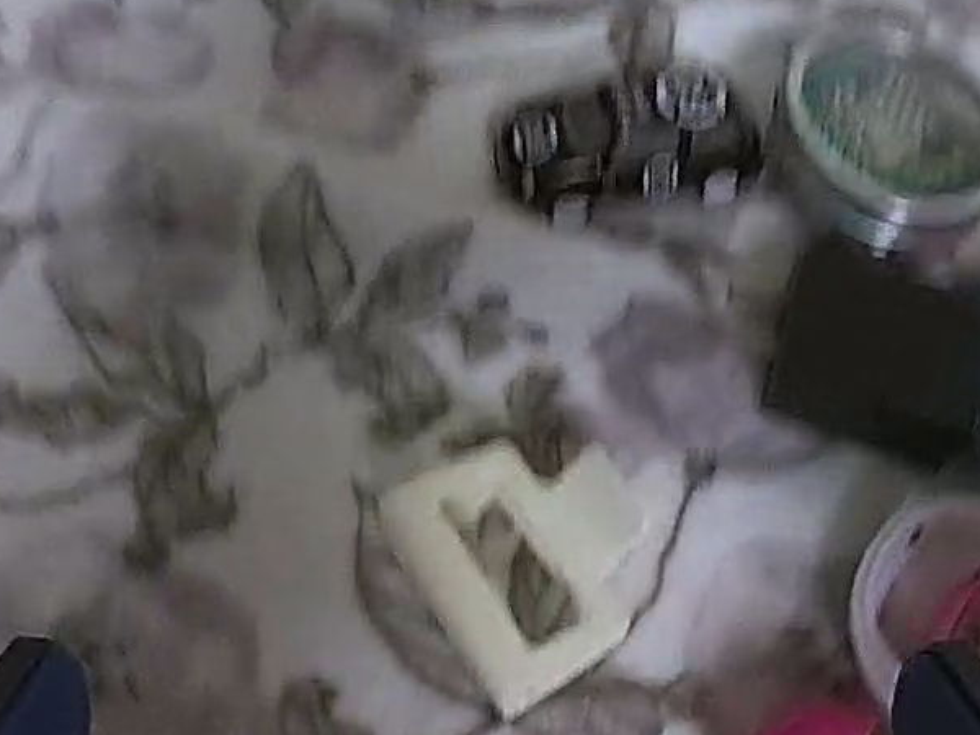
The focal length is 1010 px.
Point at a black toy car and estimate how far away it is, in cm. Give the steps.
Pixel: (665, 133)
Edge pixels: (494, 164), (754, 125)
Apparent size = sqrt((754 - 494)**2 + (164 - 125)**2) = 263 px
True size ~ 7.1 cm
Depth = focal length * true size / apparent size = 1010 * 7.1 / 263 = 27.3 cm
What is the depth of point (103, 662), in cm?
21.8
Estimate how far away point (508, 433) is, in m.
0.245
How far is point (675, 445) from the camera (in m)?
0.244
